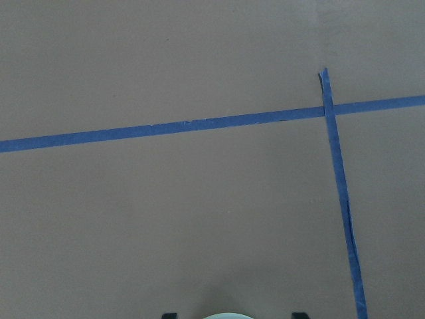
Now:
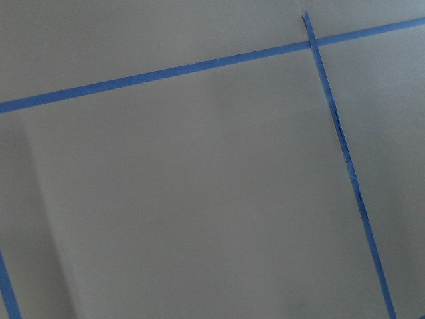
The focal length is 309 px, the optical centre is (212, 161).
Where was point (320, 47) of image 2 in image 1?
[338, 117]
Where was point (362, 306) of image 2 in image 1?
out of view
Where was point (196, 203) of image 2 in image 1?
[124, 307]
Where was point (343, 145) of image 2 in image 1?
[353, 256]
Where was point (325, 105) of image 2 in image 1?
[334, 197]
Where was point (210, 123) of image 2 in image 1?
[163, 203]
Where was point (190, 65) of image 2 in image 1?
[151, 126]
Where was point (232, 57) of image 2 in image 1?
[208, 120]
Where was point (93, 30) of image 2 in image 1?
[36, 73]
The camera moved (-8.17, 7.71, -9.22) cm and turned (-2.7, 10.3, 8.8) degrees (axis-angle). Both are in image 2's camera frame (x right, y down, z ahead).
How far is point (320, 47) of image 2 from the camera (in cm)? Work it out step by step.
Match in image 1: (338, 117)
Lens distortion: small
With the camera's turn undone = (338, 117) rotated by (2.7, -10.3, -8.8) degrees = (269, 91)
Parallax in x = 269 - 320 = -51 px
Pixels from centre = 269 - 212 = 57 px
Depth = (focal length * move right - pixels from centre * move ahead) / parallax = (309 * (-8.17) - 57 * (-9.22)) / (-51) = (-2524.53 - (-525.54)) / (-51) = -1998.99 / (-51) = 39.2 cm
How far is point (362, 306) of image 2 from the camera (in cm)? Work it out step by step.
Match in image 1: out of view, so can't triangulate
Depth by eye ≈ 38.8 cm
